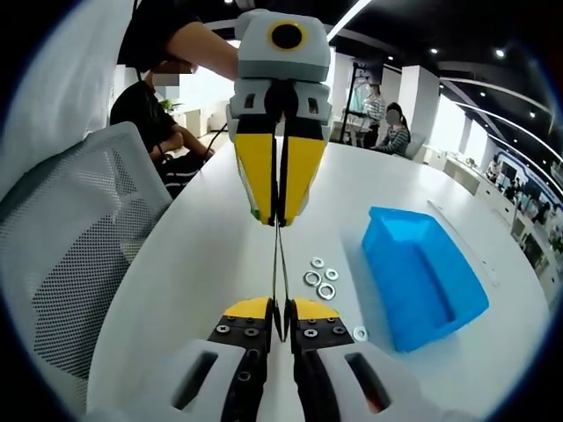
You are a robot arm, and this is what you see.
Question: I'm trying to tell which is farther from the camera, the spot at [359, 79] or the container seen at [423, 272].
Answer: the spot at [359, 79]

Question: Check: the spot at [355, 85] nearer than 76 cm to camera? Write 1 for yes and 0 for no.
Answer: 0

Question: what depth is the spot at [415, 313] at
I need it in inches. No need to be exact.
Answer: 4 in

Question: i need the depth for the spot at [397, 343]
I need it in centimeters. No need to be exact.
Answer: 11 cm

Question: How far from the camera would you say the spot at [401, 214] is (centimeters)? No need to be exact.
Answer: 21 cm

